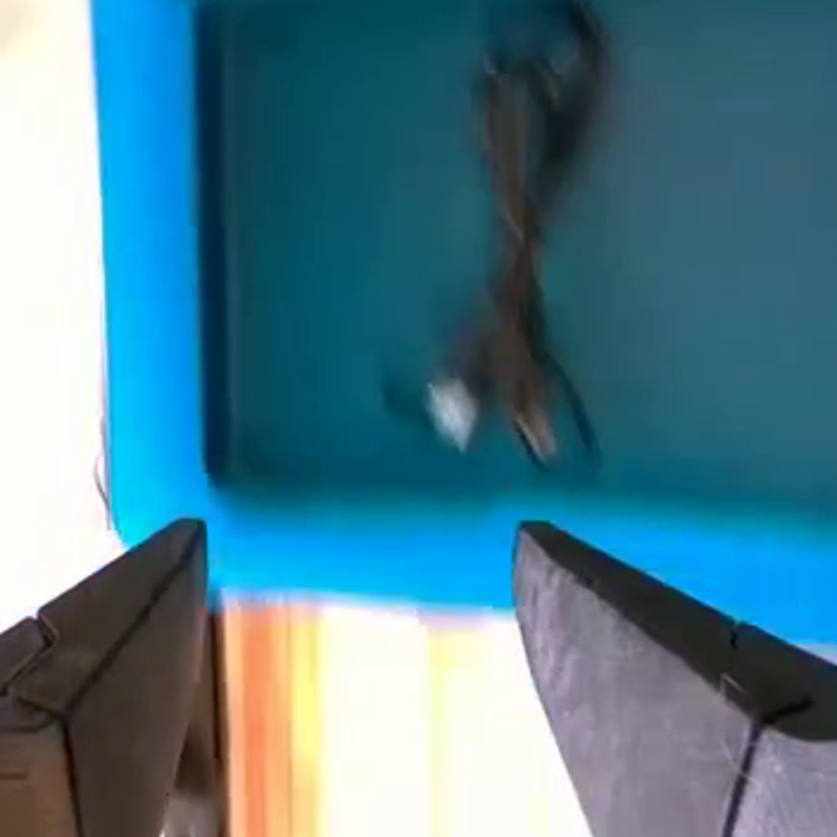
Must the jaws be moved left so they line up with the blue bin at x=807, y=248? No
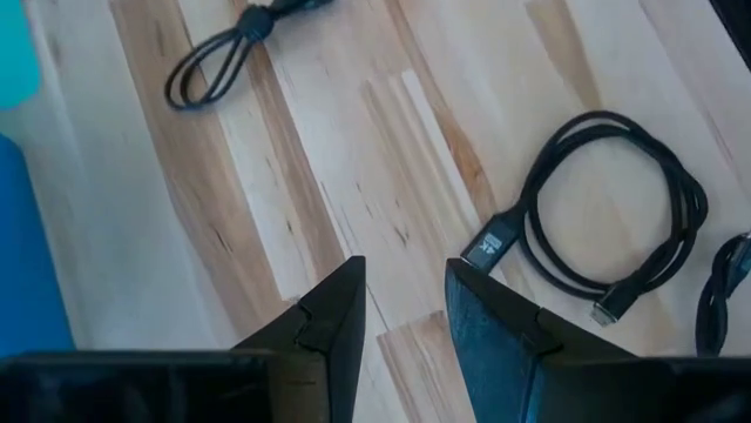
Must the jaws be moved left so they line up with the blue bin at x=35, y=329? Yes
